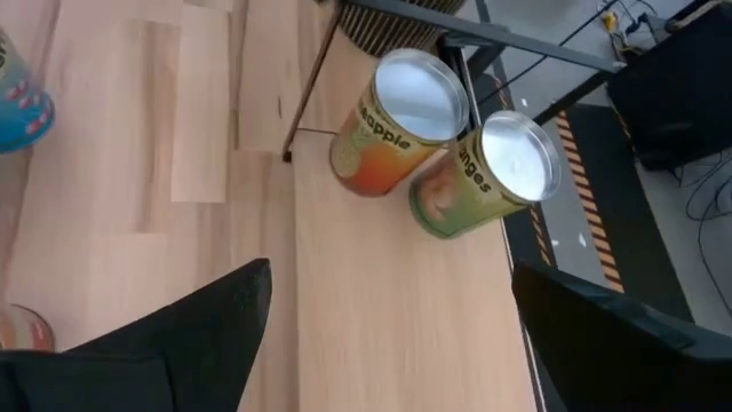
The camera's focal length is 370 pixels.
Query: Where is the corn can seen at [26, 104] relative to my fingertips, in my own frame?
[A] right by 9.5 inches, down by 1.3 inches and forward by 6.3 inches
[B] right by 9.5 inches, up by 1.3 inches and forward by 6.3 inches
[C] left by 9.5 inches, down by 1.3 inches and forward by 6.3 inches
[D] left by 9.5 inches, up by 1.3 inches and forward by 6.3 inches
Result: [D]
